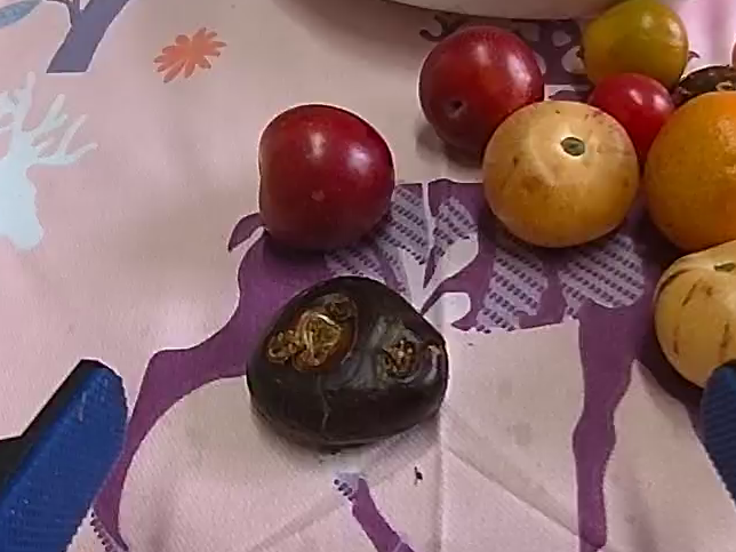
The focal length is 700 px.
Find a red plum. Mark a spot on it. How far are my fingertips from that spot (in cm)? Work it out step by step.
Where the fingertips would meet: at (411, 356), depth ≈ 13.1 cm
Red plum: at (324, 177), depth ≈ 18.6 cm
Forward = object depth - fingertip depth = 18.6 - 13.1 = 5.5 cm
Right of the fingertips ≈ -2.3 cm
Down from the fingertips ≈ -3.4 cm
Distance = √(forward² + right² + down²) = √(5.5² + (-2.3)² + (-3.4)²) = 6.9 cm
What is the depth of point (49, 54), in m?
0.302
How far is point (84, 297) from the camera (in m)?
0.196
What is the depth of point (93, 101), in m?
0.271
